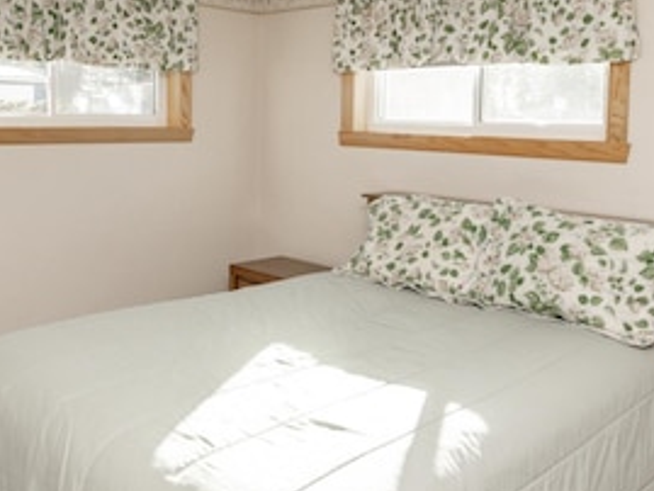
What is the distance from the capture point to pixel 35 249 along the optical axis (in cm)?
365

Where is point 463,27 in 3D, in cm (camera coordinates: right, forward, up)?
(64, 347, 104)

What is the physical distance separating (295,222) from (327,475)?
294 centimetres

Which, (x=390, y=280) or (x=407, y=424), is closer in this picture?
(x=407, y=424)

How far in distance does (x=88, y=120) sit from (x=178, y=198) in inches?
27.0

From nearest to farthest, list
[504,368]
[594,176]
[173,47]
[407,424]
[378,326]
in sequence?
[407,424], [504,368], [378,326], [594,176], [173,47]

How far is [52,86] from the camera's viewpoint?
3661 mm

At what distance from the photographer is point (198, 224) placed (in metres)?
4.35

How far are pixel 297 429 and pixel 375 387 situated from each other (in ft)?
1.15

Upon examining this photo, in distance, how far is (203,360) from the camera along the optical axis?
2271 mm

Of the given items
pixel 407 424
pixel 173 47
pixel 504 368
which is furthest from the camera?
pixel 173 47

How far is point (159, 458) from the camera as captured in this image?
5.52 ft

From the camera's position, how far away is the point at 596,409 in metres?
2.19

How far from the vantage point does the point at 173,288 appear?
4294 millimetres

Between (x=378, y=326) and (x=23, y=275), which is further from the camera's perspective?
(x=23, y=275)

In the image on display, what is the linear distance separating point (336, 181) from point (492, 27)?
128 cm

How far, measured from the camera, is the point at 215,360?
2279 millimetres

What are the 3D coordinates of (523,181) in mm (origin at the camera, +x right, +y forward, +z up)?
(894, 3447, 307)

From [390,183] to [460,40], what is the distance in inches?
34.0

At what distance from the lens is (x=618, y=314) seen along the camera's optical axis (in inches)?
105

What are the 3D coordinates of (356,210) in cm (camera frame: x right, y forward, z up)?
(16, 415, 21)

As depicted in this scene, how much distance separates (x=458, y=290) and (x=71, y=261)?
1.97 metres

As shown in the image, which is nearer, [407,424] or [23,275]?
[407,424]
